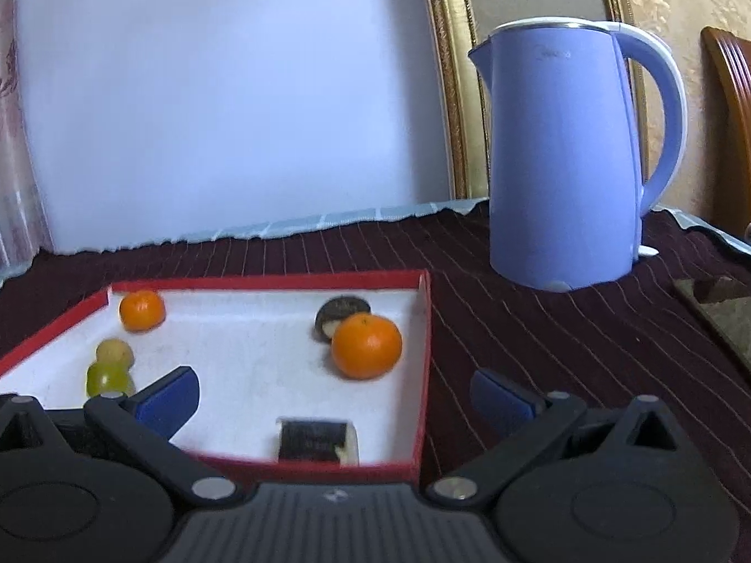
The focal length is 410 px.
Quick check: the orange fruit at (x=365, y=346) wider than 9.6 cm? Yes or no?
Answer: No.
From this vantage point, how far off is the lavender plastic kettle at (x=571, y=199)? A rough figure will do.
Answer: Around 29 cm.
